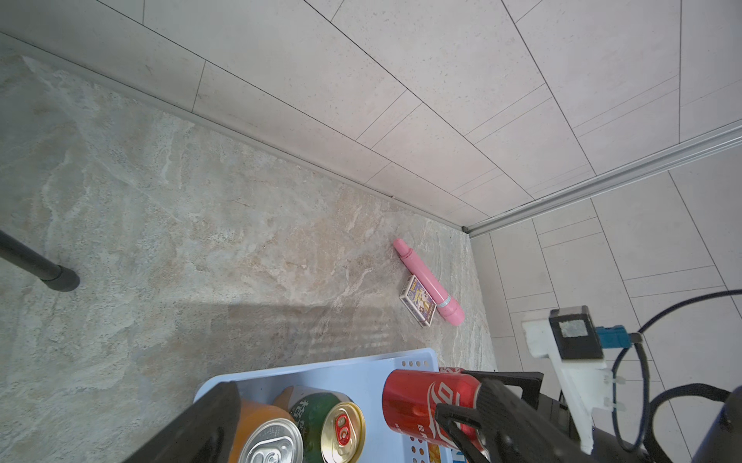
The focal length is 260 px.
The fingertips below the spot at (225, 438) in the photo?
no
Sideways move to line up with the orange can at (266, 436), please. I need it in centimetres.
7.2 cm left
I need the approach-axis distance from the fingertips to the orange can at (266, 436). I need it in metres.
0.053 m
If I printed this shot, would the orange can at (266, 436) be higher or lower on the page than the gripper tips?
lower
